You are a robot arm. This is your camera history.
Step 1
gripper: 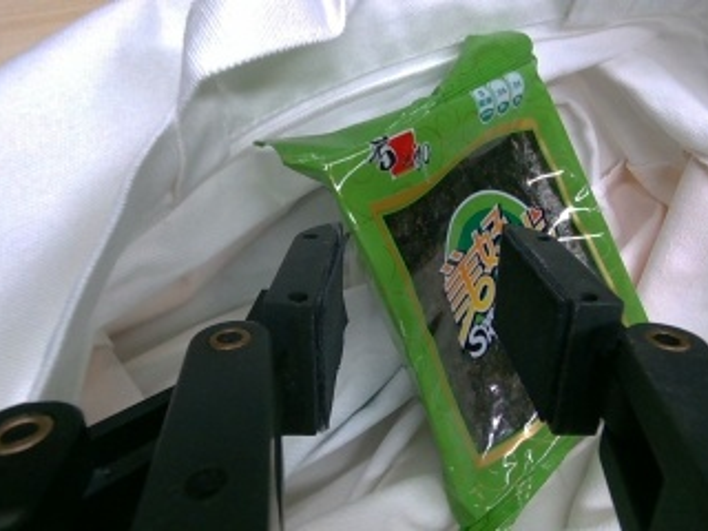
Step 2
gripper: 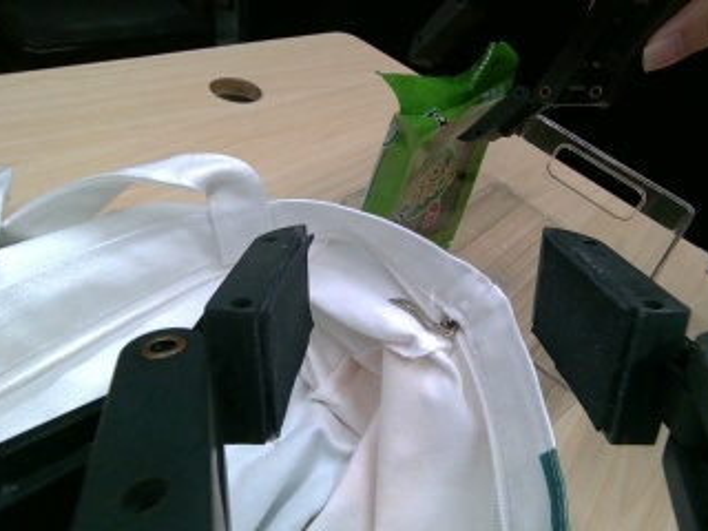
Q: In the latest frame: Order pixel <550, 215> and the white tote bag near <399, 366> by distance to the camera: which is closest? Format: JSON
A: {"result": "white tote bag near <399, 366>"}
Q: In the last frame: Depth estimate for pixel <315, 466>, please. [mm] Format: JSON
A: {"result_mm": 216}
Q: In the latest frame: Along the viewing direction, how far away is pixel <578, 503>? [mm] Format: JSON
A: {"result_mm": 249}
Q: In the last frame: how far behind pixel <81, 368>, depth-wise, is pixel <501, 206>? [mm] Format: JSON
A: {"result_mm": 252}
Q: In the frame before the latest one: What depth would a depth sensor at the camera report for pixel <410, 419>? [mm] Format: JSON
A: {"result_mm": 174}
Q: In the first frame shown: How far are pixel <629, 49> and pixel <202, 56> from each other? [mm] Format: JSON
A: {"result_mm": 182}
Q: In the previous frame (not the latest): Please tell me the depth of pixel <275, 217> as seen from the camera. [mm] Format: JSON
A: {"result_mm": 189}
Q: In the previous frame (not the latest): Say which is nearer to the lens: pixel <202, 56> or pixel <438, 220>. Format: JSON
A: {"result": "pixel <202, 56>"}
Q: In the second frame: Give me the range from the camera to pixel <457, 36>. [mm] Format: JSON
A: {"result_mm": 247}
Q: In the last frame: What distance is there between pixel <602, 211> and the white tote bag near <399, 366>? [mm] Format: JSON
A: {"result_mm": 369}
